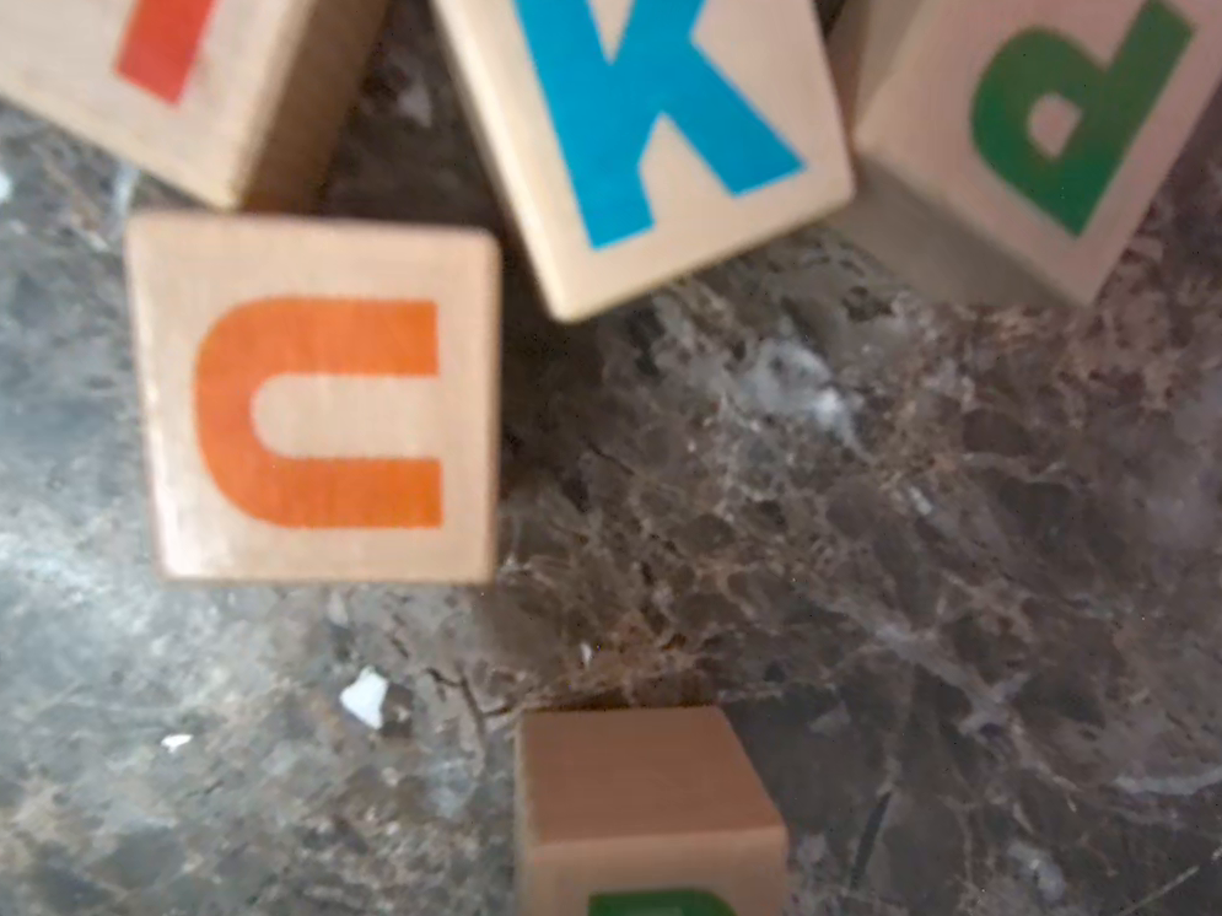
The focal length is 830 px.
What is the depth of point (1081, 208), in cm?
7.9
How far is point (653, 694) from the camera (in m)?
0.117
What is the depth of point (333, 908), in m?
0.117
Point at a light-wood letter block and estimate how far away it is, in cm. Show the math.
Location: (623, 4)
Opposite edges: (478, 138), (813, 10)
Size in the image = √((813 - 478)² + (138 - 10)²) = 359 px
True size ≈ 3.0 cm
Distance from the camera = focal length × true size / size in the image = 830 × 3.0 / 359 = 6.9 cm
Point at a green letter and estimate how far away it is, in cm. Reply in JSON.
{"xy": [1040, 65], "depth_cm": 7.5}
